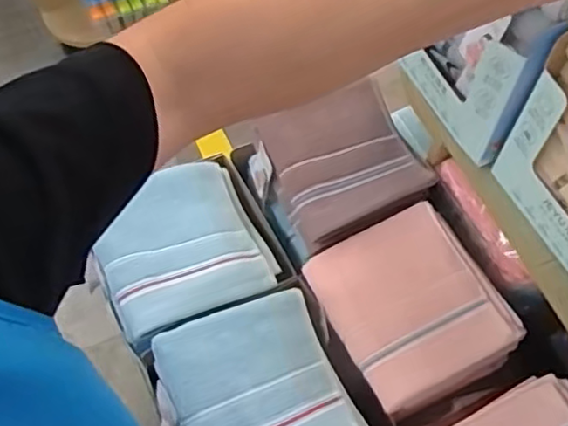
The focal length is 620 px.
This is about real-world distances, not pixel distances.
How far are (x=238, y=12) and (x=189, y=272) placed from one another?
40.8cm

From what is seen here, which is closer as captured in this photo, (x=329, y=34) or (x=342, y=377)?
(x=329, y=34)

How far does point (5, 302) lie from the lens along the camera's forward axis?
0.28 metres

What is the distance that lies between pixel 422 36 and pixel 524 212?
0.34 m

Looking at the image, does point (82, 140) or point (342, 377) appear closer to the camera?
point (82, 140)

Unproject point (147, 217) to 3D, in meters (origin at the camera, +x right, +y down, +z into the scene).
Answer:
(-0.161, 0.006, 0.743)

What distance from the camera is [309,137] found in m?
0.74

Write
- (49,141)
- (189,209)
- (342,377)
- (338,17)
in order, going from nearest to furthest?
1. (49,141)
2. (338,17)
3. (342,377)
4. (189,209)

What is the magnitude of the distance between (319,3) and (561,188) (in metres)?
0.36

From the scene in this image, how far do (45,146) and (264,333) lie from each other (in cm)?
40.0

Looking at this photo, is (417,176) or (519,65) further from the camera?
(417,176)

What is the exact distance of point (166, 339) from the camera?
1.987ft

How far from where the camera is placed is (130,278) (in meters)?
0.68

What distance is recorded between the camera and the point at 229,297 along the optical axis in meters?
0.69

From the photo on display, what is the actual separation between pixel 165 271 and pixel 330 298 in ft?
0.60

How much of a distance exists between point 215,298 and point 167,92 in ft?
1.27

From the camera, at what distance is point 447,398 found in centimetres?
71.7

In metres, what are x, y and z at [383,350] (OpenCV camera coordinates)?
(0.102, 0.141, 0.633)

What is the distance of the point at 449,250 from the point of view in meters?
0.68

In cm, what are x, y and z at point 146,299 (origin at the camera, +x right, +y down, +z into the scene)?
(-14.7, 9.2, 66.4)

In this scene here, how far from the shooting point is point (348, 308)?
66.6 centimetres

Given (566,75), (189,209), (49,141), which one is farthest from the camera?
(189,209)

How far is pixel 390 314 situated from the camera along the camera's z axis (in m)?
0.66
